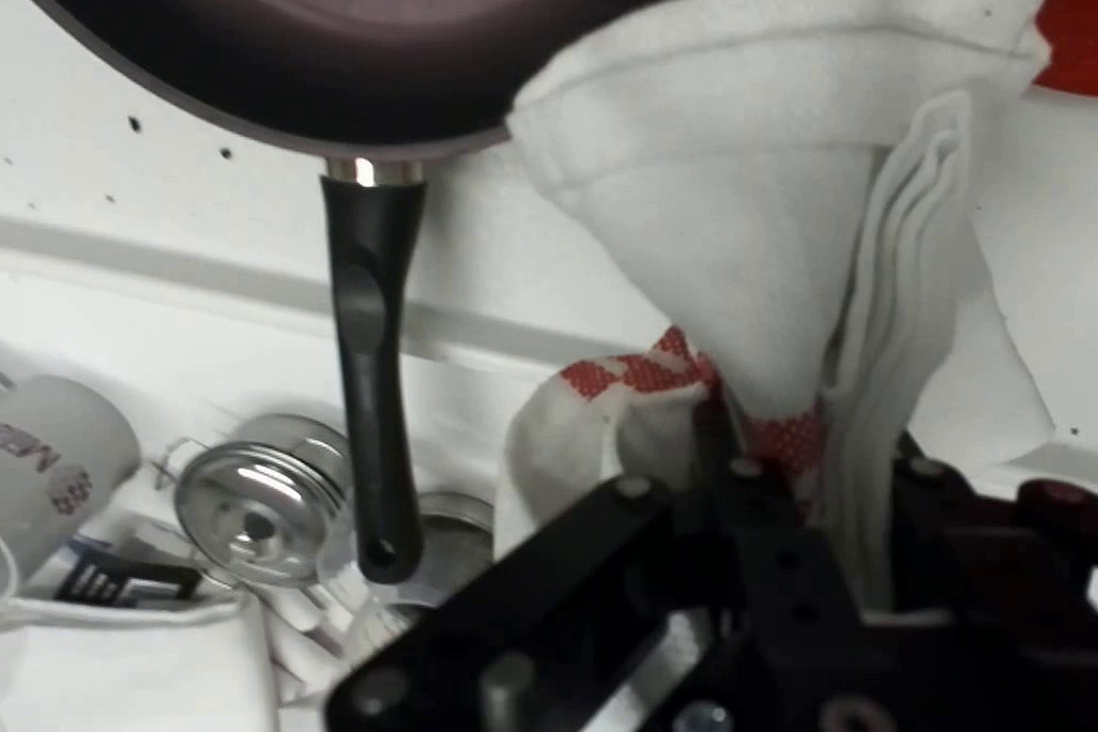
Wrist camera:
the metal tin at pixel (262, 489) real width - 0.08 m
nearer to lens (the white cloth towel at pixel (748, 131) / the pan at pixel (363, 61)) - the white cloth towel
